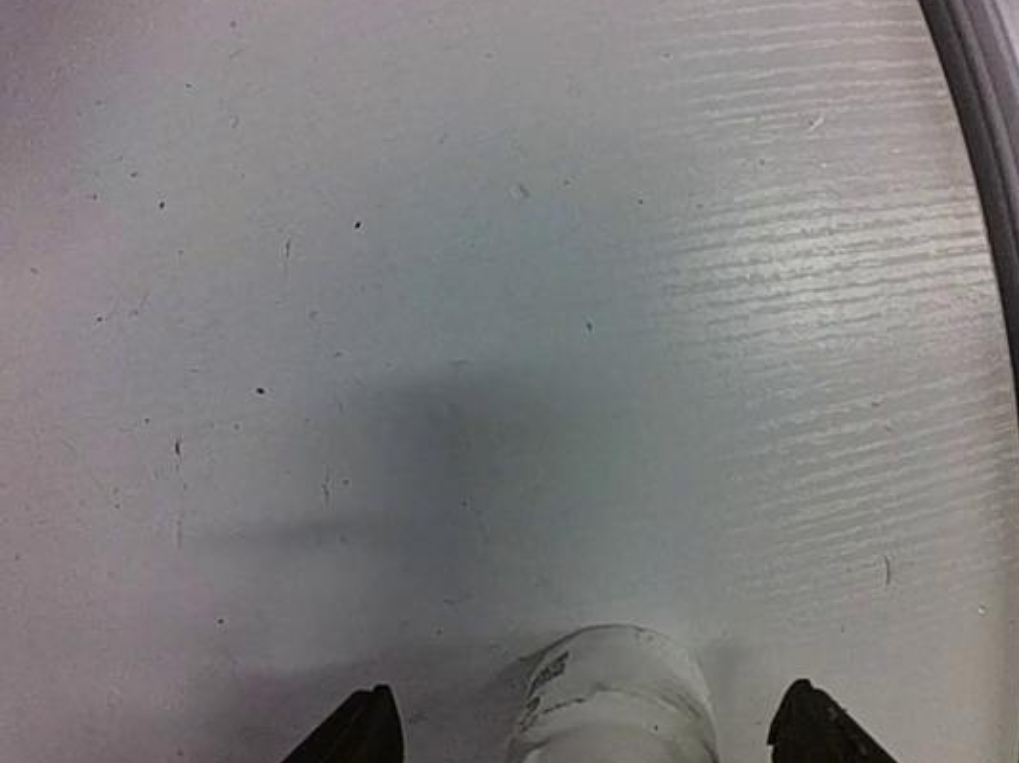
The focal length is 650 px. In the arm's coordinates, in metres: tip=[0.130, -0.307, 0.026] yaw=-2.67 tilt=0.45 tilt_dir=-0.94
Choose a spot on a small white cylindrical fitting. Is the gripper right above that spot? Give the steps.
Small white cylindrical fitting: pixel (612, 748)
Going straight down, the gripper lands at: (597, 721)
Gap right in the image ≈ 0.003 m
Gap up in the image ≈ 0.000 m
Image right, in the arm's axes = (cos(yaw), sin(yaw)) = (cos(-2.67), sin(-2.67)) = (-0.891, -0.454)
Image up, in the arm's axes = (-sin(yaw), cos(yaw)) = (0.454, -0.891)
Move = gap right · image right + gap up · image up = 0.003 · (-0.891, -0.454) + 0.000 · (0.454, -0.891) = (-0.003, -0.001) m
New position = tip + move = (0.130, -0.307) + (-0.003, -0.001) = (0.127, -0.308) m
Length of the move = √((-0.003)² + (-0.001)²) = 0.003 m
Lined up (within 0.02 m)? 0.003 < 0.02, so yes
